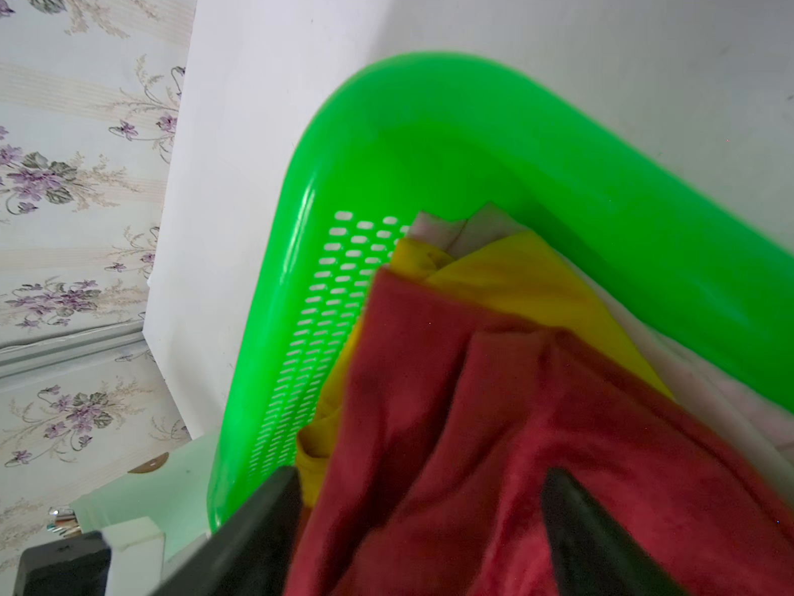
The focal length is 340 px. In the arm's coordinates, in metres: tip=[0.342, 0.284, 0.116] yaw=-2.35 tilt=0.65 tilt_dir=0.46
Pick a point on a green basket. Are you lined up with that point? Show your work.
Green basket: pixel (425, 115)
Where the gripper would land if lowered straight down: (532, 352)
Error right in the image ~ -0.016 m
Error up in the image ~ 0.094 m
Image right, in the arm's axes = (cos(yaw), sin(yaw)) = (cos(-2.35), sin(-2.35)) = (-0.703, -0.711)
Image up, in the arm's axes = (-sin(yaw), cos(yaw)) = (0.711, -0.703)
Move = error right * image right + error up * image up = -0.016 * (-0.703, -0.711) + 0.094 * (0.711, -0.703) = (0.078, -0.055) m
New position = tip + move = (0.342, 0.284) + (0.078, -0.055) = (0.420, 0.229) m
Distance to move = sqrt(0.078**2 + (-0.055)**2) = 0.095 m
Lined up (within 0.02 m)? 0.095 >= 0.02, so no
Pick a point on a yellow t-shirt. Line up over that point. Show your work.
Yellow t-shirt: pixel (512, 276)
Where the gripper would land if lowered straight down: (532, 352)
Error right in the image ~ -0.003 m
Error up in the image ~ 0.042 m
Image right, in the arm's axes = (cos(yaw), sin(yaw)) = (cos(-2.35), sin(-2.35)) = (-0.703, -0.711)
Image up, in the arm's axes = (-sin(yaw), cos(yaw)) = (0.711, -0.703)
Move = error right * image right + error up * image up = -0.003 * (-0.703, -0.711) + 0.042 * (0.711, -0.703) = (0.032, -0.027) m
New position = tip + move = (0.342, 0.284) + (0.032, -0.027) = (0.374, 0.257) m
Distance to move = sqrt(0.032**2 + (-0.027)**2) = 0.042 m
Lined up to begin with (within 0.02 m)? 0.042 >= 0.02, so no
